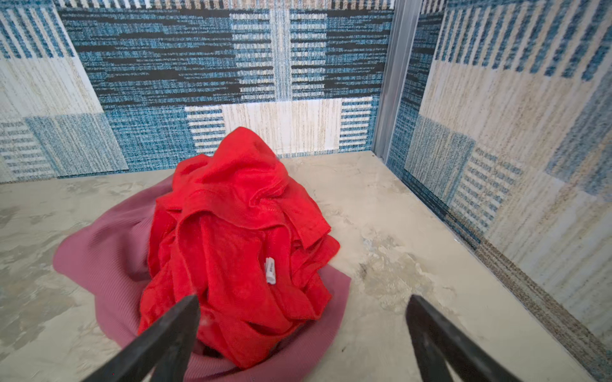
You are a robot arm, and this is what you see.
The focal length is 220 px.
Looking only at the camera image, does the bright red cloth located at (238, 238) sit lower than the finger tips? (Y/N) N.
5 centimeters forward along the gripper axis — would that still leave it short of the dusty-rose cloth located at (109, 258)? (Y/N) Y.
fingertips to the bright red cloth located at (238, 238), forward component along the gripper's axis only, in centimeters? ~10 centimeters.
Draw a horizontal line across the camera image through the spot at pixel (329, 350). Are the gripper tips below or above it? Above.
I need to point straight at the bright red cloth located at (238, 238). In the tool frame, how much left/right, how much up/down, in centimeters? 6 centimeters to the left, 4 centimeters down.
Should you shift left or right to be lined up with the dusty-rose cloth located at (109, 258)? Left.
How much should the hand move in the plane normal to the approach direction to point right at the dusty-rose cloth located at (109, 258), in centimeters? 15 centimeters to the left, 4 centimeters down.
